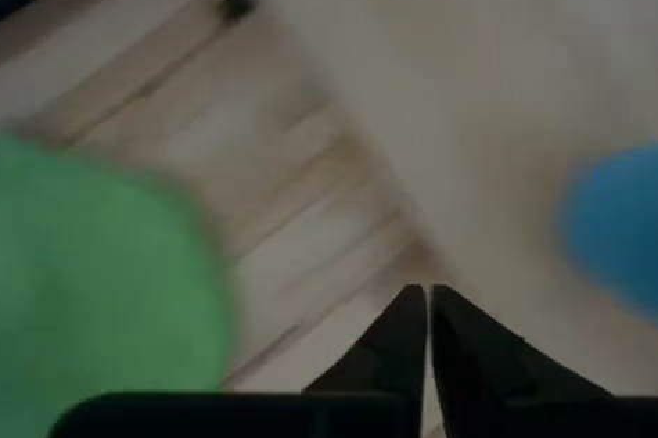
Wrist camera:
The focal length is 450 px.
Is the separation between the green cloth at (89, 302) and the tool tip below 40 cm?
Yes.
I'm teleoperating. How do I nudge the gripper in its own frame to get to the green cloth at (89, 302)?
Left by 19.3 cm / down by 7.5 cm / forward by 13.9 cm.
